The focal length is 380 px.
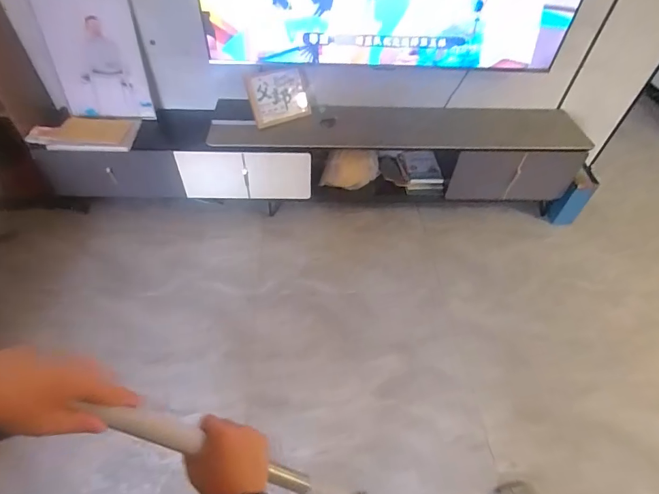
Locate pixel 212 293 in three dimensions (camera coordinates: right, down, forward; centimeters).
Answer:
(-48.8, 19.4, 156.8)

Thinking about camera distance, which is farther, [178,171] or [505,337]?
[178,171]

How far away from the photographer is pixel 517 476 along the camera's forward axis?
1161mm

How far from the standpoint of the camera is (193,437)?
0.424 metres

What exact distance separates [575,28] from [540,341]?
1.212 meters

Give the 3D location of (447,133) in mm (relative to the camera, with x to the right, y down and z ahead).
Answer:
(539, -521, 1723)

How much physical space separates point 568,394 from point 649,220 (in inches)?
57.47

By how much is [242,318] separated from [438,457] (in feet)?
2.765

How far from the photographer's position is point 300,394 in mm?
1335

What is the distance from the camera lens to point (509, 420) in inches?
50.52

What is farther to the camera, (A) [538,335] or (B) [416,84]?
(B) [416,84]

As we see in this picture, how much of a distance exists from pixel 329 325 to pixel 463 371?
0.528 meters

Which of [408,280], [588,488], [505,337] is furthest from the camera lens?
[408,280]

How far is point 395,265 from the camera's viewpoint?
1.661 m

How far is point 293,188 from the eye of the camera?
1.757 m

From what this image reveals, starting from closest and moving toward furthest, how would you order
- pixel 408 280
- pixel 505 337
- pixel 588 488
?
1. pixel 588 488
2. pixel 505 337
3. pixel 408 280

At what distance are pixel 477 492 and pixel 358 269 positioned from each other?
894mm

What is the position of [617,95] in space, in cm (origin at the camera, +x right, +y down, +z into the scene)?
(134.9, -70.9, 176.5)

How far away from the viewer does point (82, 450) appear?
1135 mm

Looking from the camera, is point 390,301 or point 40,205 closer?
point 390,301

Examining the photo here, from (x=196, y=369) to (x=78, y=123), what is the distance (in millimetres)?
1208

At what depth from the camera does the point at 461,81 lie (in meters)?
1.657

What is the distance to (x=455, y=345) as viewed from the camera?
1444mm
